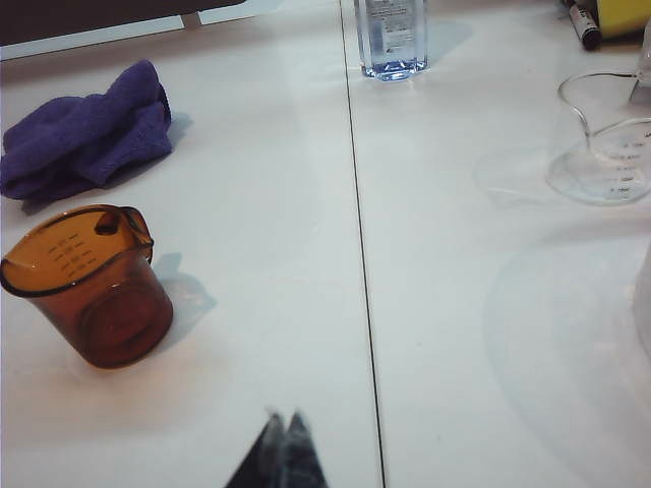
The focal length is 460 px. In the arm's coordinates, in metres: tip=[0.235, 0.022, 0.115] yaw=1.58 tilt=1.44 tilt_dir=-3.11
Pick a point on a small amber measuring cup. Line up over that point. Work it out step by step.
Small amber measuring cup: at (96, 239)
Going straight down, the gripper lands: below the image
Offset right in the image: about -0.122 m
Offset up in the image: about 0.129 m
Image right, in the arm's axes = (cos(yaw), sin(yaw)) = (cos(1.58), sin(1.58)) = (-0.009, 1.000)
Image up, in the arm's axes = (-sin(yaw), cos(yaw)) = (-1.000, -0.009)
Move = offset right * image right + offset up * image up = -0.122 * (-0.009, 1.000) + 0.129 * (-1.000, -0.009) = (-0.128, -0.123) m
Target = tip + move = (0.235, 0.022) + (-0.128, -0.123) = (0.107, -0.101) m
Distance to move = sqrt((-0.128)^2 + (-0.123)^2) = 0.178 m
Lined up before moving (within 0.02 m)? 0.178 >= 0.02, so no
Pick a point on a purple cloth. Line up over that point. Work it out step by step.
Purple cloth: at (66, 147)
Going straight down, the gripper lands: below the image
Offset right in the image: about -0.199 m
Offset up in the image: about 0.249 m
Image right, in the arm's axes = (cos(yaw), sin(yaw)) = (cos(1.58), sin(1.58)) = (-0.009, 1.000)
Image up, in the arm's axes = (-sin(yaw), cos(yaw)) = (-1.000, -0.009)
Move = offset right * image right + offset up * image up = -0.199 * (-0.009, 1.000) + 0.249 * (-1.000, -0.009) = (-0.247, -0.201) m
Target = tip + move = (0.235, 0.022) + (-0.247, -0.201) = (-0.012, -0.179) m
Distance to move = sqrt((-0.247)^2 + (-0.201)^2) = 0.318 m
Lined up before moving (within 0.02 m)? 0.318 >= 0.02, so no
